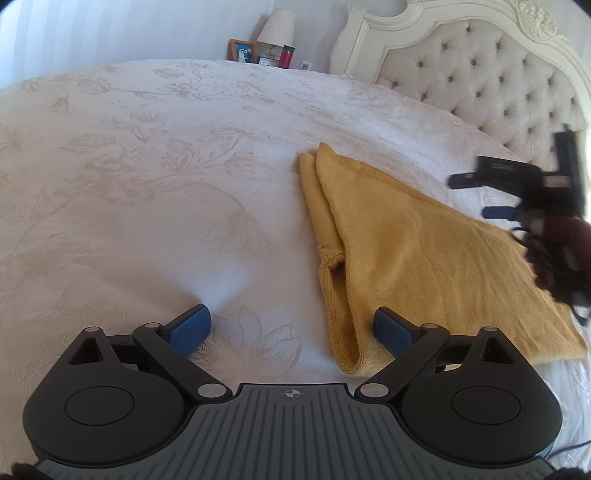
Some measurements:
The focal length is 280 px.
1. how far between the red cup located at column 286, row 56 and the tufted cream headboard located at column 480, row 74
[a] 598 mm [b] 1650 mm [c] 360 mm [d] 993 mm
[d]
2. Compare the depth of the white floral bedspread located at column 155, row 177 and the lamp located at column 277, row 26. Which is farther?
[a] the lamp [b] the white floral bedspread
[a]
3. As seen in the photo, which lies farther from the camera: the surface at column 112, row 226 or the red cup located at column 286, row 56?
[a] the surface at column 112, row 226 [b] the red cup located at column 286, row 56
[b]
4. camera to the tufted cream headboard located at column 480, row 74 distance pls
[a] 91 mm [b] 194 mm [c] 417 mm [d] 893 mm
[d]
